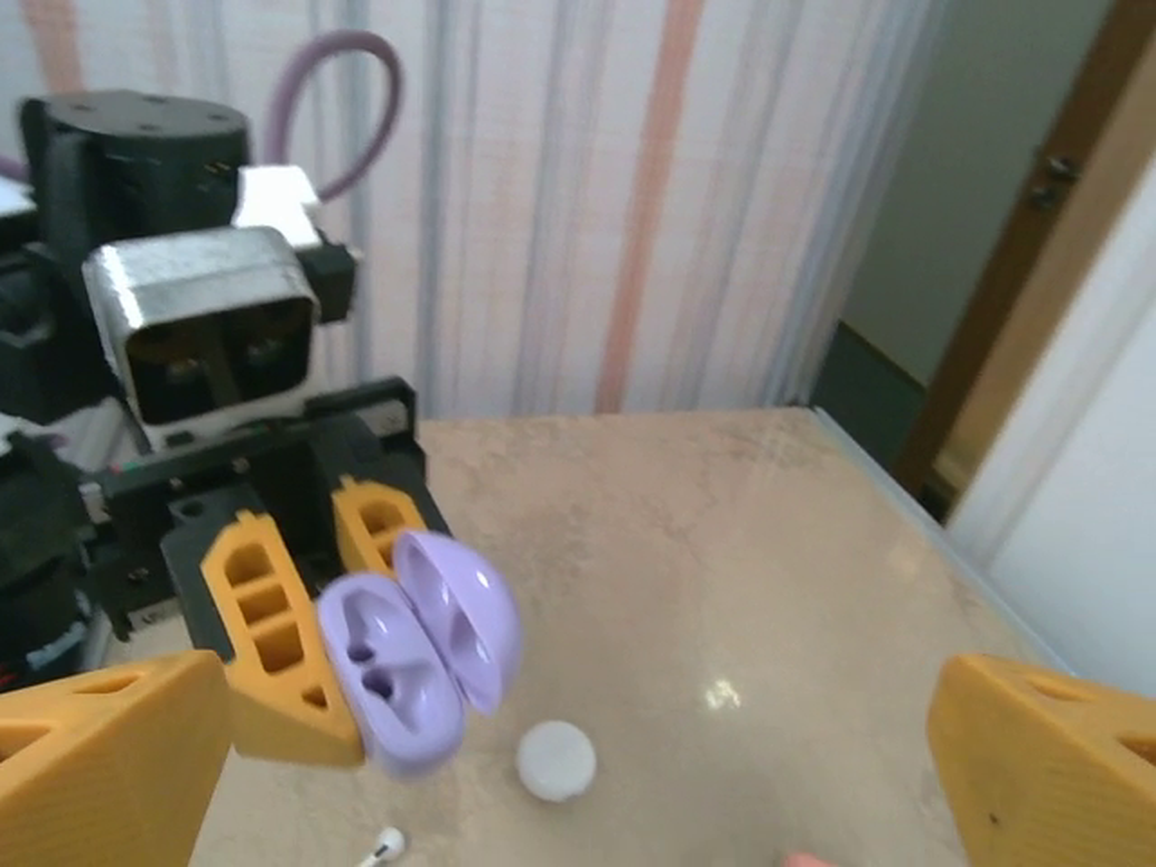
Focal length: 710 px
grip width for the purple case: 42 millimeters
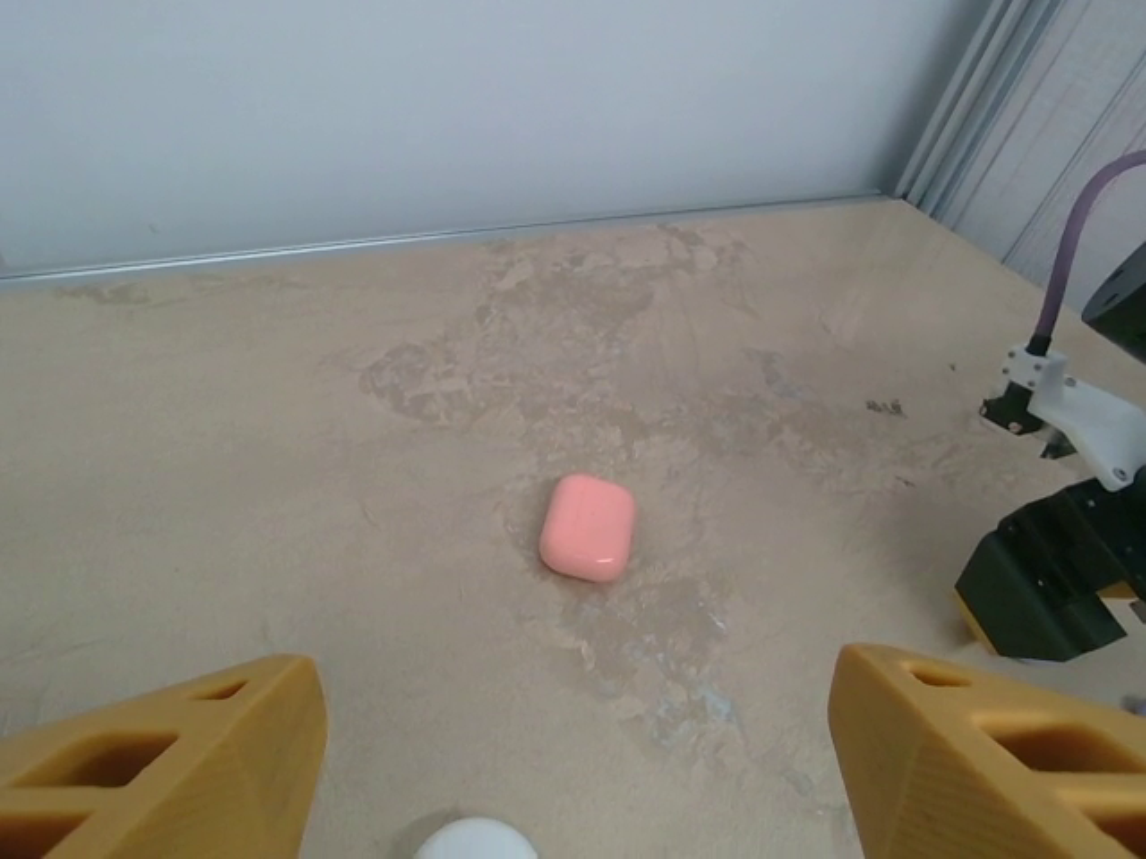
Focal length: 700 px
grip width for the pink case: 43 millimeters
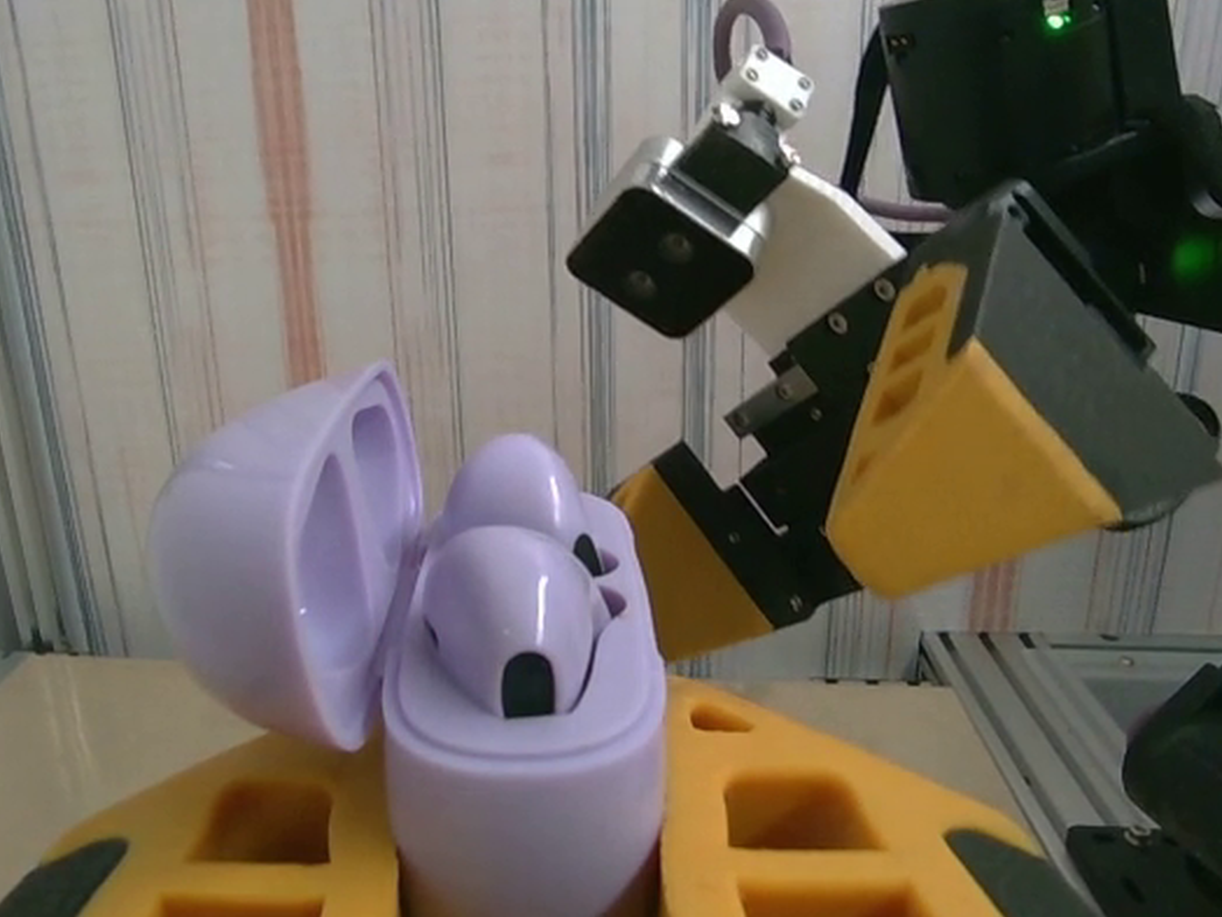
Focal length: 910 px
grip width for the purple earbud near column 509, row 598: 12 millimeters
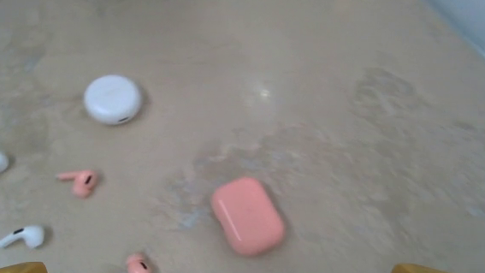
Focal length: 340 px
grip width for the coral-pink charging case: 43 millimeters
